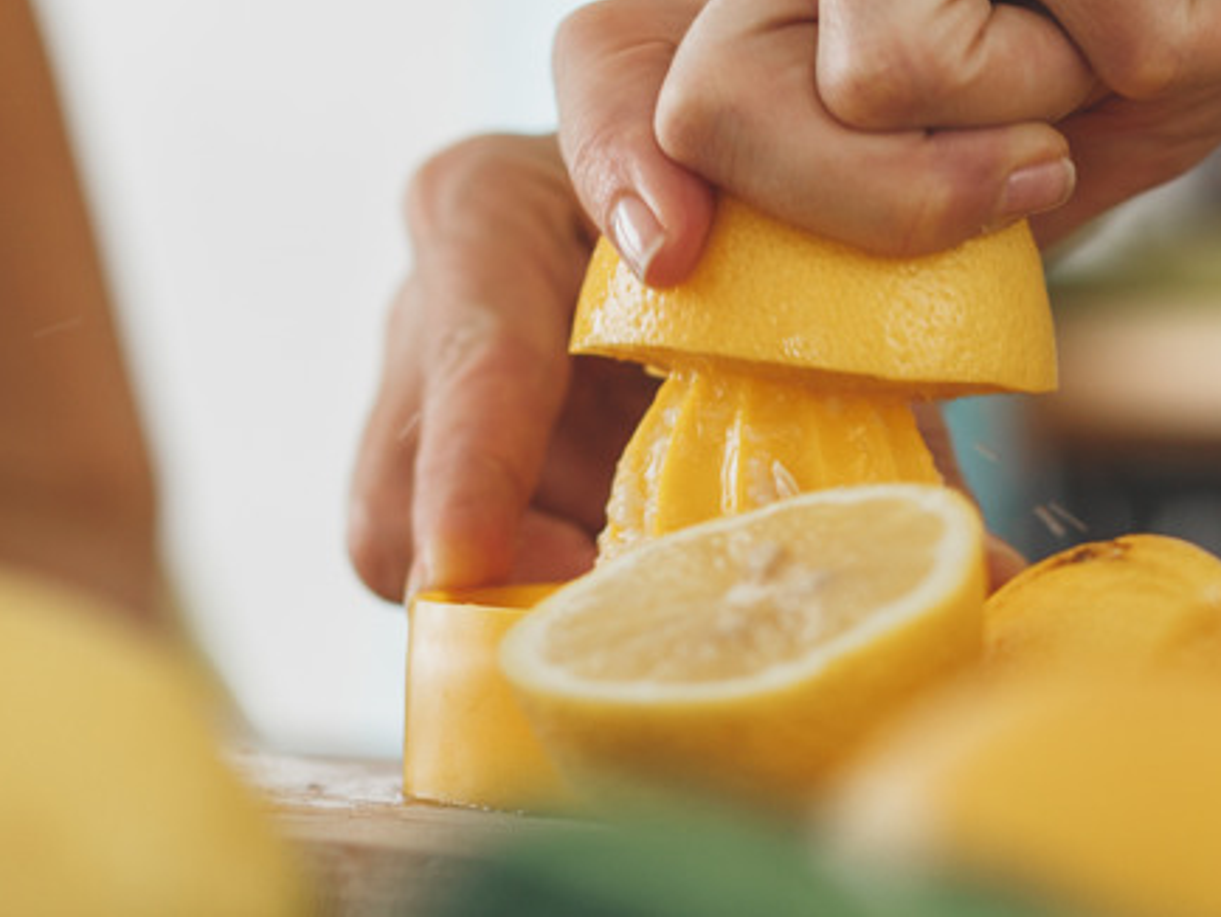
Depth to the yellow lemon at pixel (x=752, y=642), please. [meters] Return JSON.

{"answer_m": 0.360}

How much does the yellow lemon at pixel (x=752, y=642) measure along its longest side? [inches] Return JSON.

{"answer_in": 2.3}

